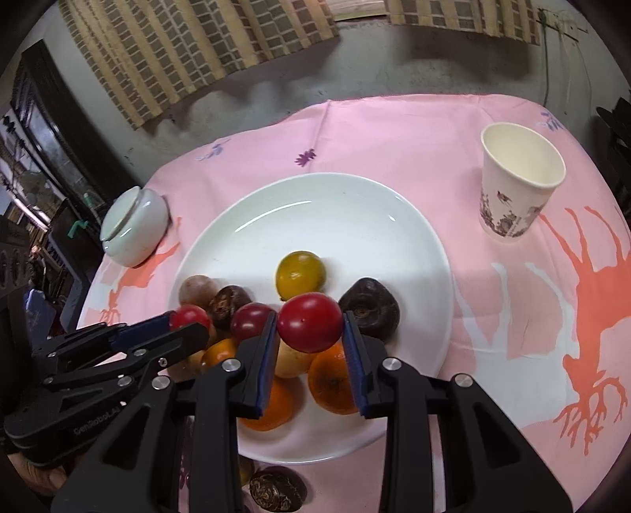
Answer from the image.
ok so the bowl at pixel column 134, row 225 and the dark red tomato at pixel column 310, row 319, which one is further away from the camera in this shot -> the bowl
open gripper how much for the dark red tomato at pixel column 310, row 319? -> 3.1 cm
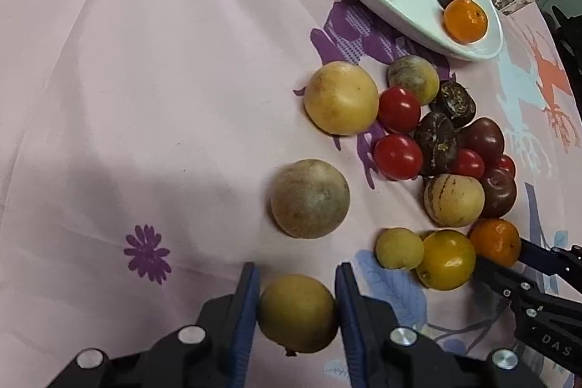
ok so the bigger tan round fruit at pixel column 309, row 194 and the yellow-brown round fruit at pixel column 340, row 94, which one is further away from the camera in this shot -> the yellow-brown round fruit
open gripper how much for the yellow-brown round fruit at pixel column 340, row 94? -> 4.4 cm
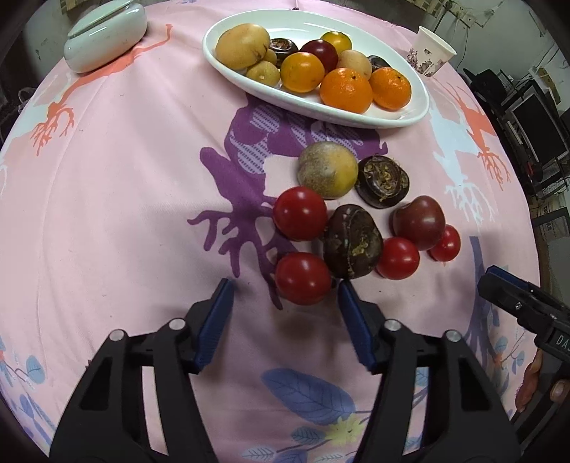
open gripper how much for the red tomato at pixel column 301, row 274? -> 2.9 cm
